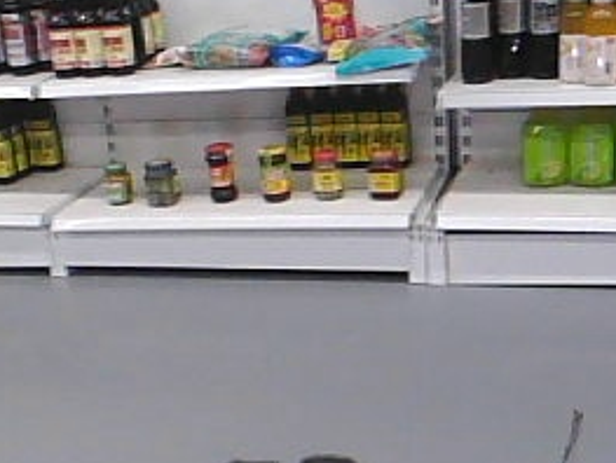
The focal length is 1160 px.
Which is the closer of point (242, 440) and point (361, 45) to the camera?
point (242, 440)

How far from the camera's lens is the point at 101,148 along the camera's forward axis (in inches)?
122.89

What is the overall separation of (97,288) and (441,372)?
36.82 inches

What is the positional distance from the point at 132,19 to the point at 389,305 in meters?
0.912

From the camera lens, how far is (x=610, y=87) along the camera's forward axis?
7.820 ft

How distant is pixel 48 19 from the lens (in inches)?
107.79

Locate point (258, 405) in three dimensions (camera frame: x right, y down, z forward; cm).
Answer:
(-9.1, 32.2, 211.5)

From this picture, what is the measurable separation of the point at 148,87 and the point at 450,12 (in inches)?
28.15

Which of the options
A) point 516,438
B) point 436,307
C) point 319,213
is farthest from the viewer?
point 319,213

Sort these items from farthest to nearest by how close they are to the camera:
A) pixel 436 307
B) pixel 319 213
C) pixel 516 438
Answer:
pixel 319 213
pixel 436 307
pixel 516 438

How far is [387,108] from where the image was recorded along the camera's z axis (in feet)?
9.019

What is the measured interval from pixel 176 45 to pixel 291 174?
1.519ft

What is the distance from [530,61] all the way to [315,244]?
0.615 meters

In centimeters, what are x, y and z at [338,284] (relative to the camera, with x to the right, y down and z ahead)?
(6.7, 12.1, 261.5)

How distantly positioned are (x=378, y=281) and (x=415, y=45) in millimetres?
531

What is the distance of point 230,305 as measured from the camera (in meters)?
2.558

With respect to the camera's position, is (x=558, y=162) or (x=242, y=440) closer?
(x=242, y=440)

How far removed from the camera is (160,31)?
287.8cm

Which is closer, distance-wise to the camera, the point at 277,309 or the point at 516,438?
the point at 516,438

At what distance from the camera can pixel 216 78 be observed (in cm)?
262.4

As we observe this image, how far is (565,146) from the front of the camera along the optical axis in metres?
2.572

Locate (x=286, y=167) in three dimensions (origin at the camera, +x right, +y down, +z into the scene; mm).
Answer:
(-51, -149, 2710)

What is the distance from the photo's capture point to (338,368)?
7.303ft
